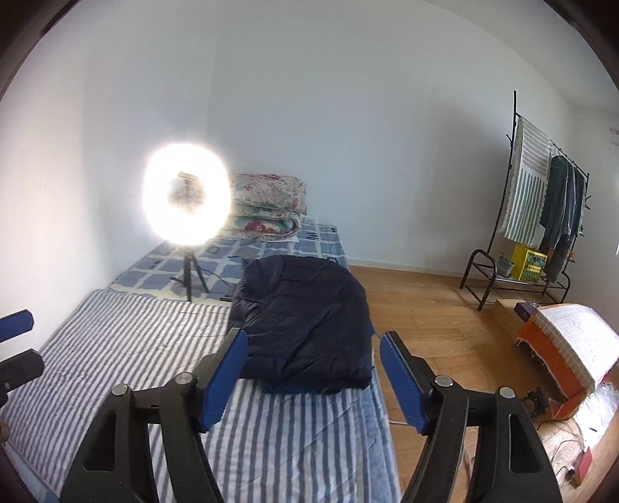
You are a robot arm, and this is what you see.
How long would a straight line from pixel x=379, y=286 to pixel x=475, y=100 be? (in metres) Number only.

1.73

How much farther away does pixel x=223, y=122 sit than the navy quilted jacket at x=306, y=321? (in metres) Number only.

0.91

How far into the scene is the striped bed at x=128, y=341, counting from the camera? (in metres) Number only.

0.49

